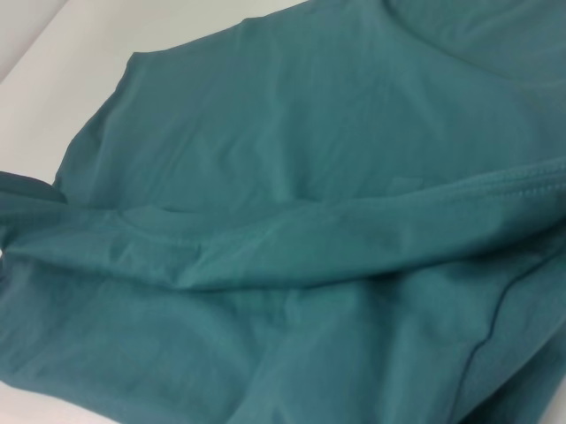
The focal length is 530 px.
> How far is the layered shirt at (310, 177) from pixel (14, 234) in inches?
11.1
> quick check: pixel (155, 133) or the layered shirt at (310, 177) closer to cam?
layered shirt at (310, 177)
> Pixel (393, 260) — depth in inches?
10.7
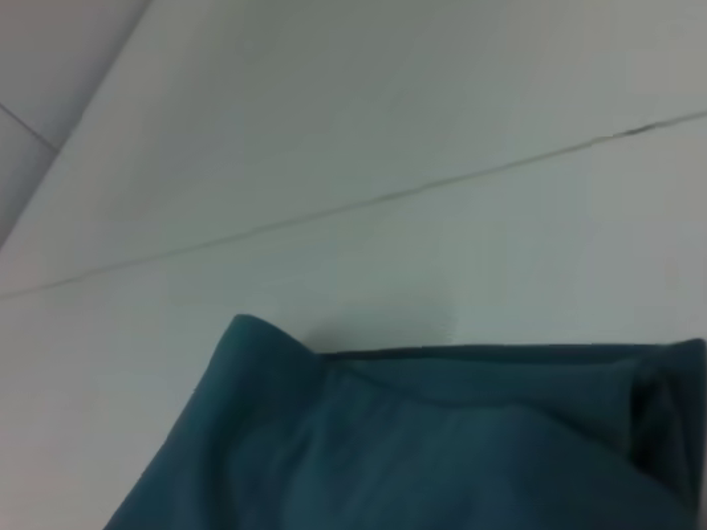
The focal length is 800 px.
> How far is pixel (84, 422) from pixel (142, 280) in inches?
4.7
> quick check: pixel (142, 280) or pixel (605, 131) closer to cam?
pixel (605, 131)
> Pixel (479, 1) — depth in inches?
20.9
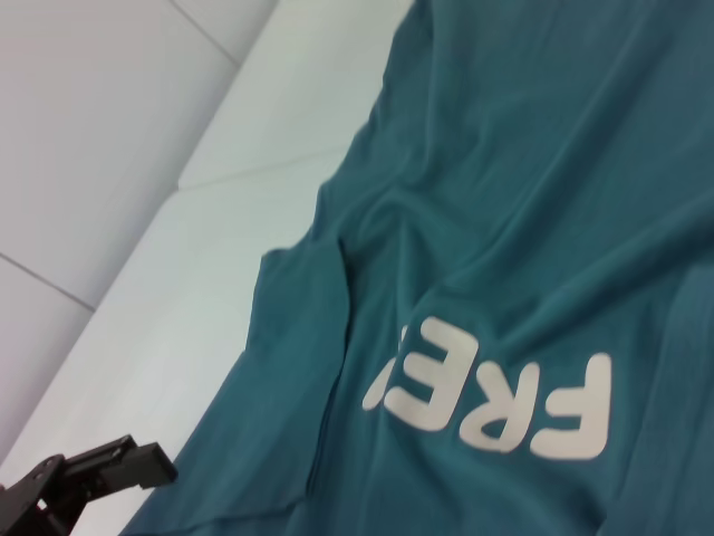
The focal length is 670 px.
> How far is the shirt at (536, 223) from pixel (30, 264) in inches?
25.8
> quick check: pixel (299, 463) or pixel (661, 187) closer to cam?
pixel (661, 187)
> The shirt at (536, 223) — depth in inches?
14.7
